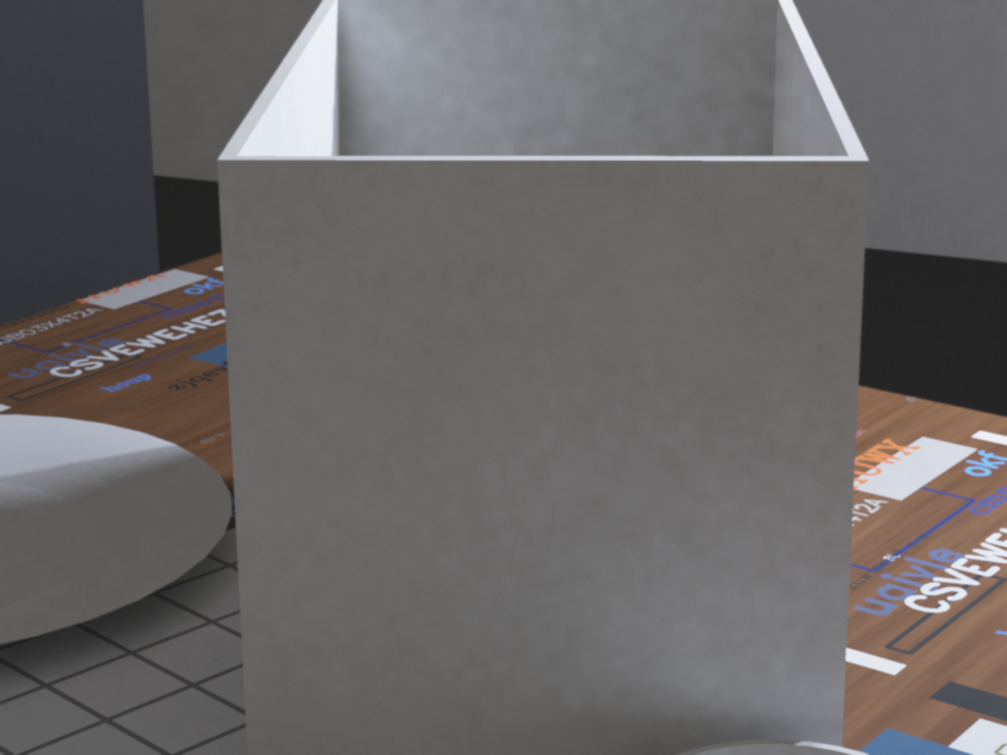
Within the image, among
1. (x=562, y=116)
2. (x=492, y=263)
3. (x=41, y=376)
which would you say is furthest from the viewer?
(x=41, y=376)

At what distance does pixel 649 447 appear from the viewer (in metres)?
0.726

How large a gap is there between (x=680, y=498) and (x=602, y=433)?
0.034 m

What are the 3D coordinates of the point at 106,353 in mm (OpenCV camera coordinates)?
(-214, -13, 1222)

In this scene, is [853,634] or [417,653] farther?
[853,634]

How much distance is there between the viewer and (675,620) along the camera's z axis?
746 mm

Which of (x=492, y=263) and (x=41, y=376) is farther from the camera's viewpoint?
(x=41, y=376)

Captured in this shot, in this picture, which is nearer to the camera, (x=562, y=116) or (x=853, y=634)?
(x=853, y=634)

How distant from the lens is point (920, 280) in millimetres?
4094

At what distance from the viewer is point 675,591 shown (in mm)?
742

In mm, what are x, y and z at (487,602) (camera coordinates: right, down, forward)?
(-5, 74, 746)

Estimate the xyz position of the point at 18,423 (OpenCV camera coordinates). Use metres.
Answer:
(-0.229, 0.022, 1.073)

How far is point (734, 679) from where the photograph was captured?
0.752m

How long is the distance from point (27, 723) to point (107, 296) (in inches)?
21.00

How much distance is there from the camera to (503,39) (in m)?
0.982

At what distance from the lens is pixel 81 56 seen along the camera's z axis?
1.381 metres

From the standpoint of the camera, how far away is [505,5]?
977 mm

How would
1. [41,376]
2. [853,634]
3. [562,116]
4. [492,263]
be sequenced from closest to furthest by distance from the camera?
[492,263]
[853,634]
[562,116]
[41,376]

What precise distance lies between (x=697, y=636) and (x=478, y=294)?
0.137 m

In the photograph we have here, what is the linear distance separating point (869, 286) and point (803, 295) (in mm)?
3404

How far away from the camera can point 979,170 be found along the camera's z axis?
4.168 m

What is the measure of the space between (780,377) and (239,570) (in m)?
0.188

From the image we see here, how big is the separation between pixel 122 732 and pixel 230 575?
0.139m
